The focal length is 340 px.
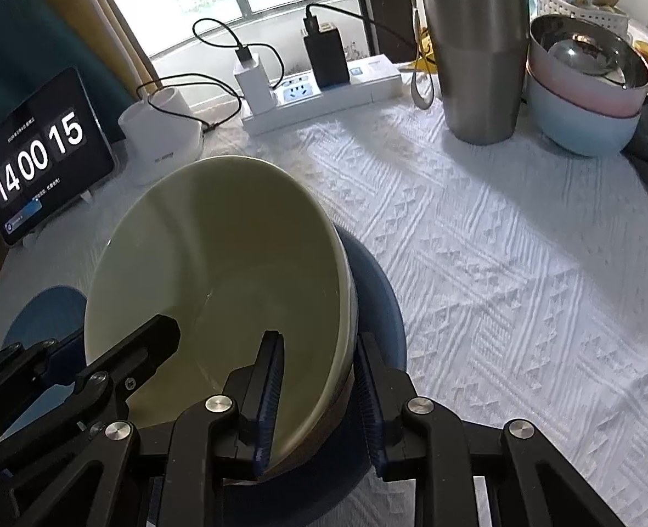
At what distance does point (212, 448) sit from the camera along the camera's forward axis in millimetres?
64

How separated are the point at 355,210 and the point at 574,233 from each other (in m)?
0.177

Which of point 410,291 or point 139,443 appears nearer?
point 139,443

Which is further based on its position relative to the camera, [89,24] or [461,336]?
[89,24]

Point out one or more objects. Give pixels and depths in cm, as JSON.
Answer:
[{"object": "dark blue plate", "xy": [377, 298], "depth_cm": 13.1}, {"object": "steel tumbler", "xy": [478, 52], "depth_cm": 19.7}, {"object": "green bowl", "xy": [211, 272], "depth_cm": 16.0}]

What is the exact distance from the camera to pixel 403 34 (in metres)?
0.409

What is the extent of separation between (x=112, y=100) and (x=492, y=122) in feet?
1.500

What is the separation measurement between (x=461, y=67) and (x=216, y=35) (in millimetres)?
1827

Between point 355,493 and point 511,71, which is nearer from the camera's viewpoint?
point 355,493

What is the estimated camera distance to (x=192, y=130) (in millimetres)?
370

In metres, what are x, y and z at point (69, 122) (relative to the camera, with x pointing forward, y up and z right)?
(0.327, 0.185, -0.341)

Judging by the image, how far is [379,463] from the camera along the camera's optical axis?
0.218 ft

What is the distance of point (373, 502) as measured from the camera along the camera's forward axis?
15.1 centimetres

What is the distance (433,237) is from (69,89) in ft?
1.552

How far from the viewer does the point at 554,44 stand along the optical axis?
0.198 meters

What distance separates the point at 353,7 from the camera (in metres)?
1.425

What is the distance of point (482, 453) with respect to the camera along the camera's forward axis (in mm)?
64

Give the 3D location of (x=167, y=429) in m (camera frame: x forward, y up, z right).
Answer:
(0.070, -0.042, -0.038)
